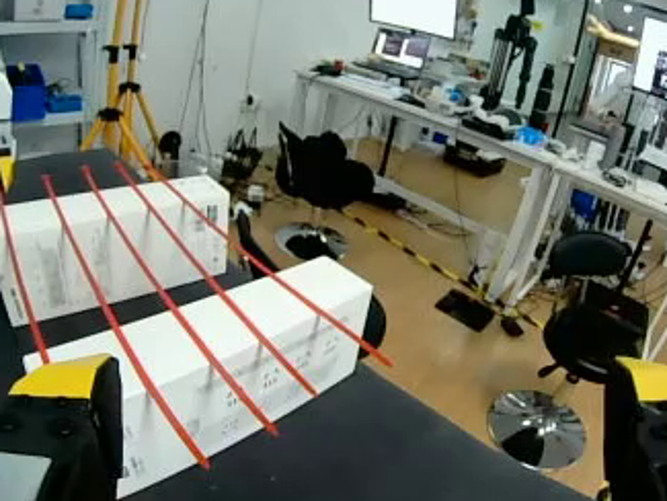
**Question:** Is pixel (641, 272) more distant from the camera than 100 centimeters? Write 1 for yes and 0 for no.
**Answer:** 1

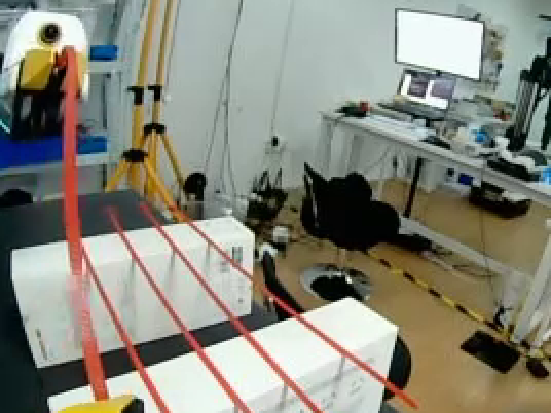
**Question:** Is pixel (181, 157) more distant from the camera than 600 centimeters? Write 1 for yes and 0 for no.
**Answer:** 0

